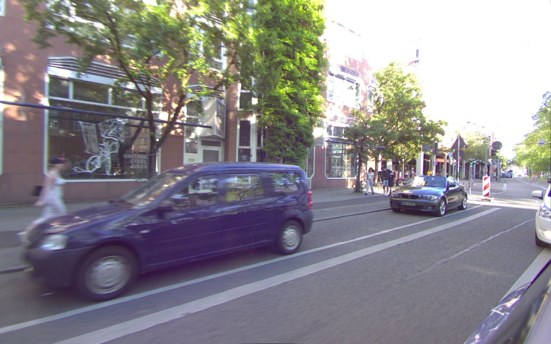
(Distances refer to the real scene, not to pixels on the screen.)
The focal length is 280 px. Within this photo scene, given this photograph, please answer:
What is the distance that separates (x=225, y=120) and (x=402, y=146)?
21.6 m

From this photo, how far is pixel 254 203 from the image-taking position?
15.1ft

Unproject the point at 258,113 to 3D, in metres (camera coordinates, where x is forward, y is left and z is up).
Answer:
(13.68, 0.63, 2.55)

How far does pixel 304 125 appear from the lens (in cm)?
1500

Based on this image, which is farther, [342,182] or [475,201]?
[342,182]

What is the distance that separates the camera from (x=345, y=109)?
20.6 metres

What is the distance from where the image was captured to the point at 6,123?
9268 mm

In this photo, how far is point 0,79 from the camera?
30.0 ft

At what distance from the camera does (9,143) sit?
933 centimetres

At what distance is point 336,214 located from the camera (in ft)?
29.6

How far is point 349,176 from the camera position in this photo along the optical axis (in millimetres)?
21186

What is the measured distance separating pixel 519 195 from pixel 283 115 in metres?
16.0

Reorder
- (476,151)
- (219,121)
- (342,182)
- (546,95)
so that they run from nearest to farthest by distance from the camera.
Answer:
1. (219,121)
2. (342,182)
3. (476,151)
4. (546,95)

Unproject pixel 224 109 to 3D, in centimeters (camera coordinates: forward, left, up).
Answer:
(1381, 231, 276)

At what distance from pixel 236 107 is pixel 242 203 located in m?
10.0

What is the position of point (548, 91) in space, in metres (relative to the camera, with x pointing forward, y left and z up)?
(53.43, -51.94, 13.93)

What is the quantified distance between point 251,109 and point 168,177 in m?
9.87

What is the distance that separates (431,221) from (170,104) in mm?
10950

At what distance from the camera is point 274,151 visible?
13.9 m

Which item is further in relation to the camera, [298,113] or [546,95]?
[546,95]

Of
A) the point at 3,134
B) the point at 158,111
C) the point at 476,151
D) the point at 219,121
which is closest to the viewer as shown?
the point at 3,134

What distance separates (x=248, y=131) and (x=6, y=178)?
898cm
